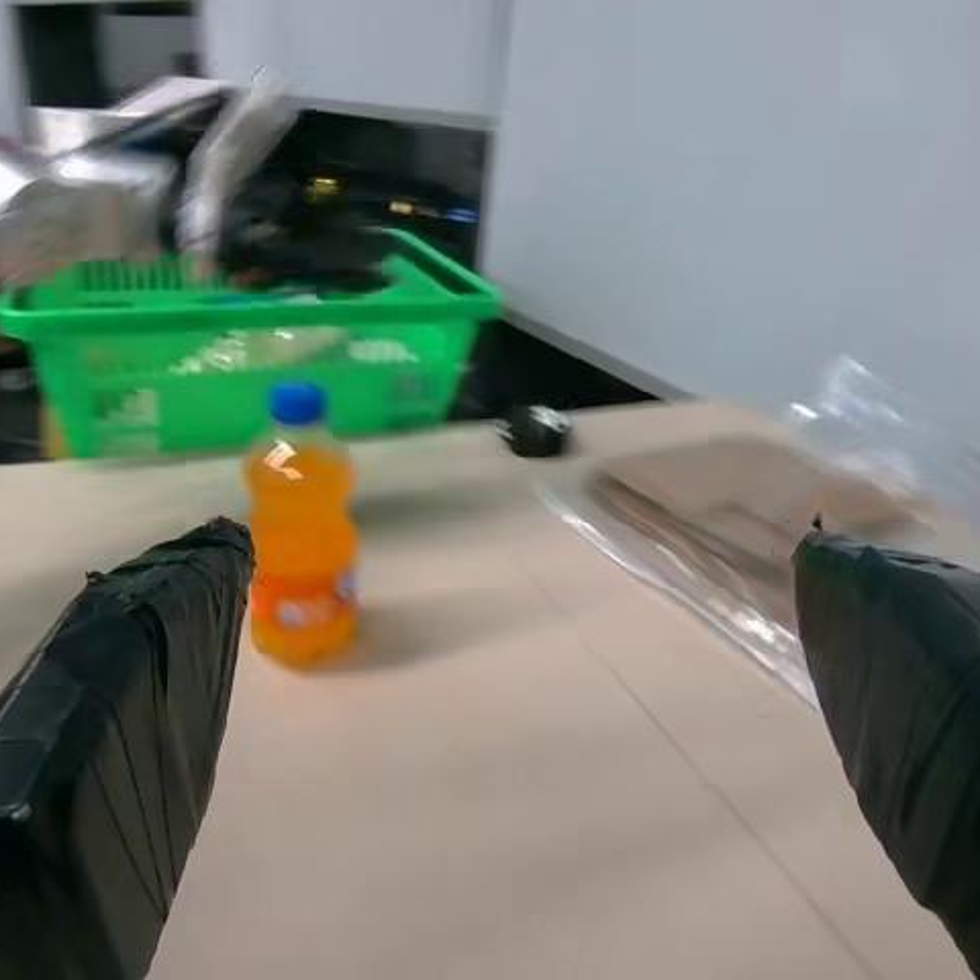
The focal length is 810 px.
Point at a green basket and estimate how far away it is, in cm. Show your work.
Position in the image: (243, 337)
Opposite edges: (37, 370), (479, 323)
Apparent size = sqrt((479 - 37)^2 + (370 - 323)^2) = 444 px
Real size: about 34.7 cm
Distance from the camera = focal length * real size / apparent size = 810 * 34.7 / 444 = 63.3 cm
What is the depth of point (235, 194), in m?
0.412
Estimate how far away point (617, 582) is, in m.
0.509
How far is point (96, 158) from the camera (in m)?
0.411
